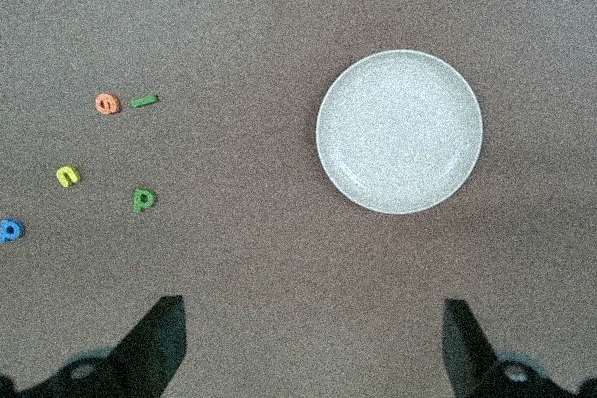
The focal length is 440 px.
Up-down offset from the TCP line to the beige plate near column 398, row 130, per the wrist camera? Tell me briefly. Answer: 3.8 centimeters up relative to the gripper axis.
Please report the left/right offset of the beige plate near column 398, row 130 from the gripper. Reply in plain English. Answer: Roughly 7.7 centimeters to the right for the beige plate near column 398, row 130.
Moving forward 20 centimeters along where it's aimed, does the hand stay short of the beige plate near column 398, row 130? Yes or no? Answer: yes
